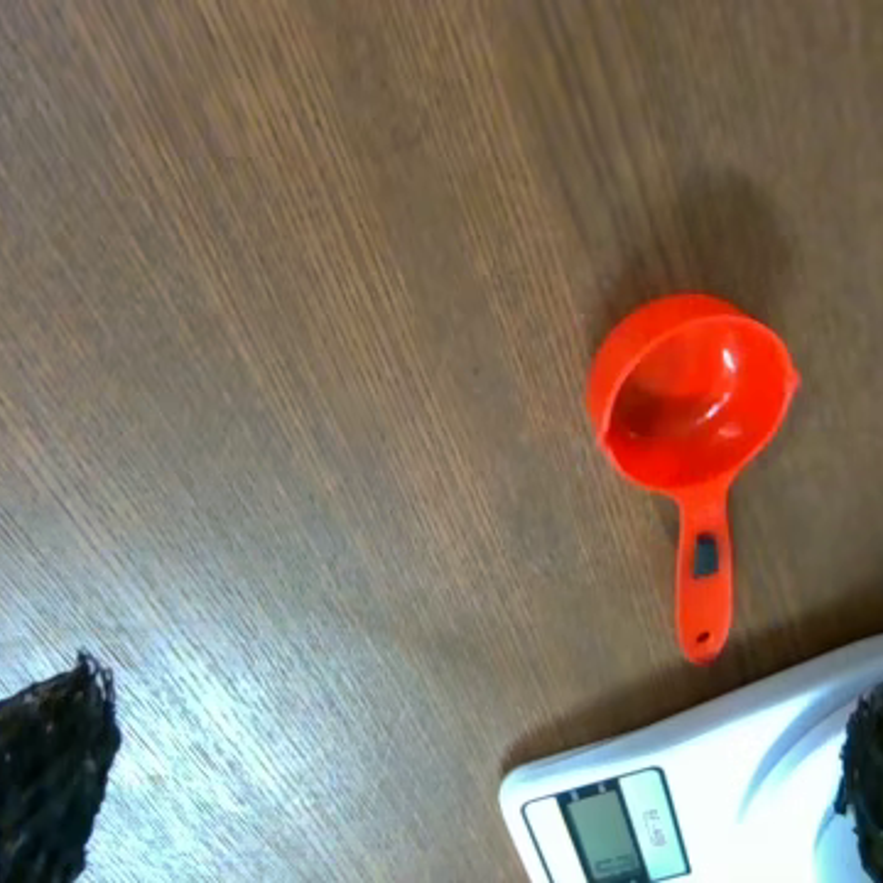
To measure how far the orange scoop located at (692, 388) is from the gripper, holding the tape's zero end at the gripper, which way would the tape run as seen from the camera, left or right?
right

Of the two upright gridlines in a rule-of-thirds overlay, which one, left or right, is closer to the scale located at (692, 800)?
right

